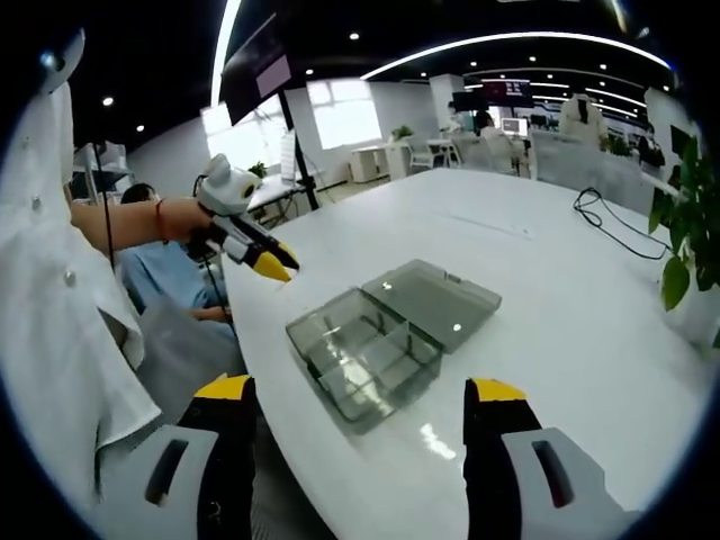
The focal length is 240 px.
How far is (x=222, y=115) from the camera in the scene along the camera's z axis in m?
3.435

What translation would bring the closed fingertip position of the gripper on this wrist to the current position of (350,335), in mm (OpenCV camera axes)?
(-18, 21, 192)

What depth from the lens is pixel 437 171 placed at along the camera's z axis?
44.82 inches

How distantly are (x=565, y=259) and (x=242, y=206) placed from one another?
573mm

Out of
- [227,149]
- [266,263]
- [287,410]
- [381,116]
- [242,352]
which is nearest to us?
[287,410]

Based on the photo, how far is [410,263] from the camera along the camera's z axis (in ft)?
1.244

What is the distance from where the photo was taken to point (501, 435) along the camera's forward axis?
3.02 inches

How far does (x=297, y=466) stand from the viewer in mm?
173

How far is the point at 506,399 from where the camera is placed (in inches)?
4.09

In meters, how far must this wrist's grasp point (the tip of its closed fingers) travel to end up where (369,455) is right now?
0.119

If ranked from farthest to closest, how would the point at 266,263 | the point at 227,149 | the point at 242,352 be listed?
1. the point at 227,149
2. the point at 242,352
3. the point at 266,263

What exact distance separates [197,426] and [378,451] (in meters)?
0.165

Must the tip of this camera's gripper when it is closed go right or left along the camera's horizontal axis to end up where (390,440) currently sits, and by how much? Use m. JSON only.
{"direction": "right", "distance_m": 0.025}

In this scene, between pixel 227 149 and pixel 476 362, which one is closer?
pixel 476 362

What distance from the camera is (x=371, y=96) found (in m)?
4.675

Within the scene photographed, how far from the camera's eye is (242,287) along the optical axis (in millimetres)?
509

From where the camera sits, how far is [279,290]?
1.505 feet

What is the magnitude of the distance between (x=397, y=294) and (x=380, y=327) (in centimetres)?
5.4

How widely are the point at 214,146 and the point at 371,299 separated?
16.976 ft

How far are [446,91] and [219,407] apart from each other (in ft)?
21.145

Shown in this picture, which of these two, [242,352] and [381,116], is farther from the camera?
[381,116]

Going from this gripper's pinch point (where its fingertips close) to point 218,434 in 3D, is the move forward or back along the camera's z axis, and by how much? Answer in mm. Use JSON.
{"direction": "back", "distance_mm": 45}

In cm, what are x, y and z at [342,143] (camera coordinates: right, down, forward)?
(-42.5, -303.3, 487.8)

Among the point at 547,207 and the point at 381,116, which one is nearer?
the point at 547,207

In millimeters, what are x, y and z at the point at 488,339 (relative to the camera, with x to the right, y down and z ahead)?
(158, 79, 257)

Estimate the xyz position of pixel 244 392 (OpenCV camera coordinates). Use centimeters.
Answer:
(-7.2, 7.2, 12.1)

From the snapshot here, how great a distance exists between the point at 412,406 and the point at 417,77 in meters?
7.138
